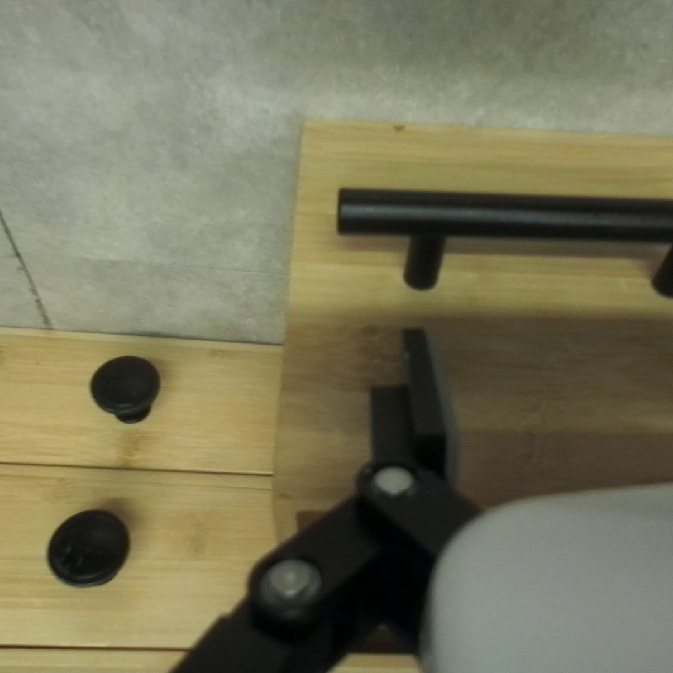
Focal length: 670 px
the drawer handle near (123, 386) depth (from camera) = 323 millimetres
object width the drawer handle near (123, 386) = 32 millimetres
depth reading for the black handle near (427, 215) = 183 millimetres
